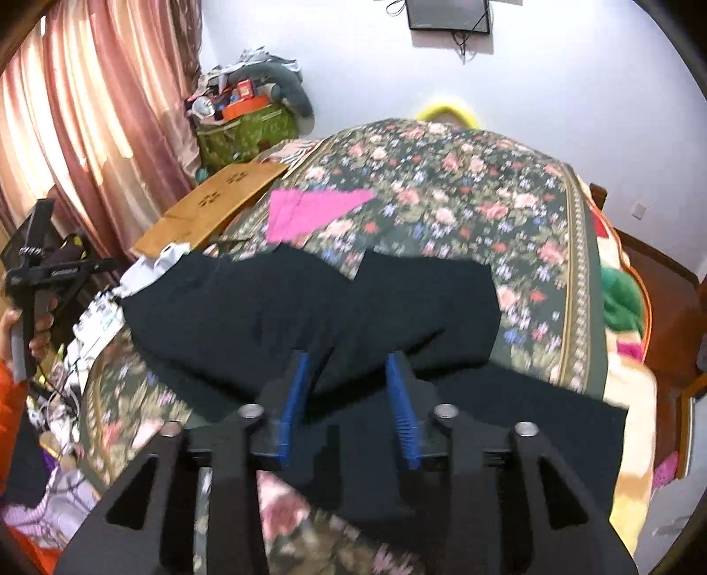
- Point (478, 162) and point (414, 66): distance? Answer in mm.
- Around 989 mm
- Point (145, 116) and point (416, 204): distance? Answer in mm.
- Around 1766 mm
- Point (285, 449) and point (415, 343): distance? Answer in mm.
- Around 182 mm
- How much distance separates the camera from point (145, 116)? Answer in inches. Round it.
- Around 42 in
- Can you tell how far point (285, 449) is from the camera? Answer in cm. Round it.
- Around 7 cm
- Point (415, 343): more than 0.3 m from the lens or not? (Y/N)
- N
